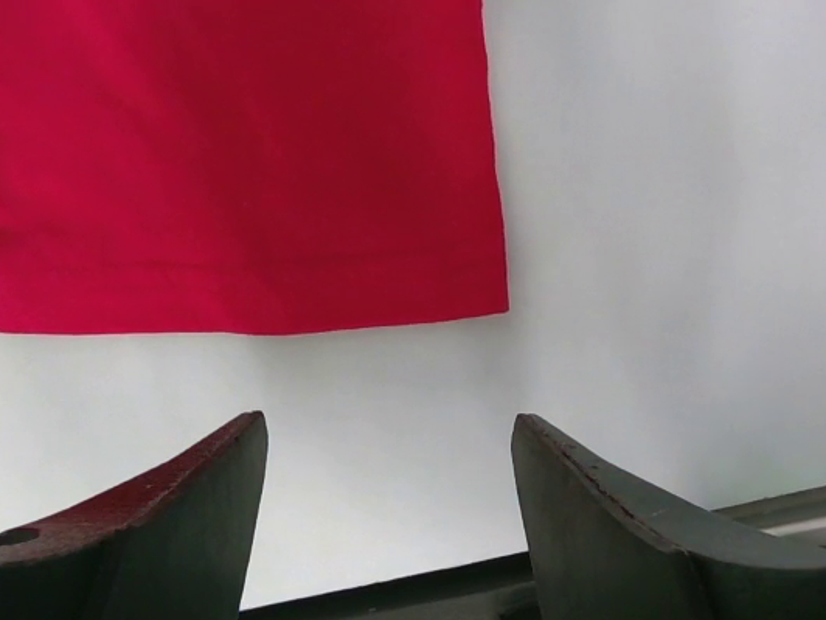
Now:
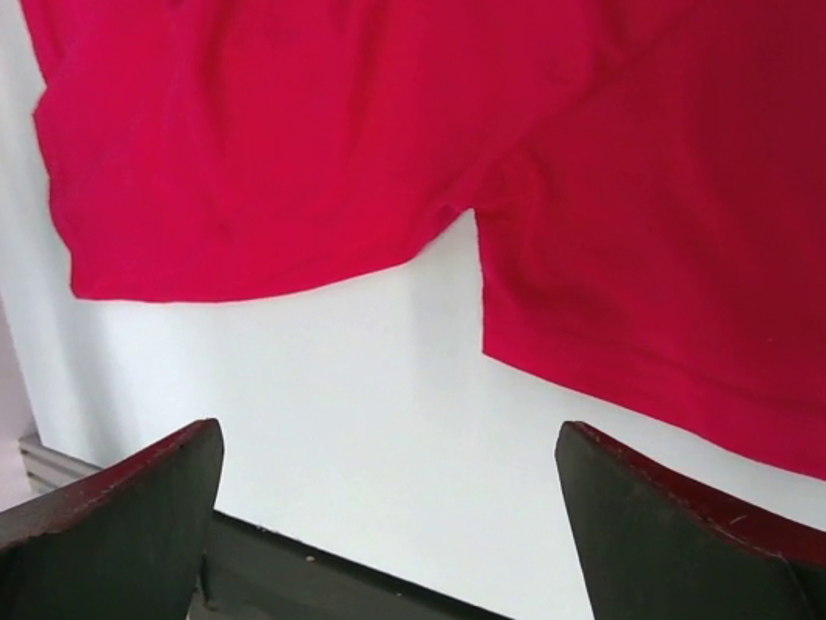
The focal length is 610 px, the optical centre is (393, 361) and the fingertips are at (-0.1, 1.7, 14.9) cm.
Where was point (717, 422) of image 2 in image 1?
[239, 310]
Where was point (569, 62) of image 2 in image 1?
out of view
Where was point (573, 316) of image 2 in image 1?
[56, 248]
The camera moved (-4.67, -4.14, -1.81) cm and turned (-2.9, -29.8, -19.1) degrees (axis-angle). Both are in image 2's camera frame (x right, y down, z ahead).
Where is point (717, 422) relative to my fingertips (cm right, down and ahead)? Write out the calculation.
Match in image 1: (239, 310)
Lens distortion: small
Without the rotation = (239, 310) rotated by (2.9, 29.8, 19.1) degrees = (589, 283)
Disparity in y = 283 - 422 = -139 px
Pixels from centre = 283 - 361 = -78 px
Depth = (focal length · move down - pixels from centre · move ahead) / disparity = (610 · (-4.14) - (-78) · (-1.81)) / (-139) = (-2525.4 - 141.18) / (-139) = -2666.58 / (-139) = 19.2 cm
Right of the camera = (x - centre x) · depth / focal length = (717 - 393) · 19.2 / 610 = 10.2 cm
Down from the camera = (y - centre y) · depth / focal length = (422 - 361) · 19.2 / 610 = 1.9 cm
From the fingertips = (right, down, depth) - fingertips = (10.2, 1.9, 19.2) - (-0.1, 1.7, 14.9) = (10.3, 0.2, 4.3) cm
Would closing now pinch that exact spot? no
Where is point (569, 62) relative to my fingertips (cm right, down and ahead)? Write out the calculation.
Match in image 1: out of view, so can't triangulate
Depth by eye ≈ 18.7 cm
Right of the camera = (x - centre x) · depth / focal length = (569 - 393) · 18.7 / 610 = 5.4 cm
Down from the camera = (y - centre y) · depth / focal length = (62 - 361) · 18.7 / 610 = -9.2 cm
From the fingertips = (right, down, depth) - fingertips = (5.4, -9.2, 18.7) - (-0.1, 1.7, 14.9) = (5.5, -10.9, 3.8) cm
Would closing now pinch that exact spot? no
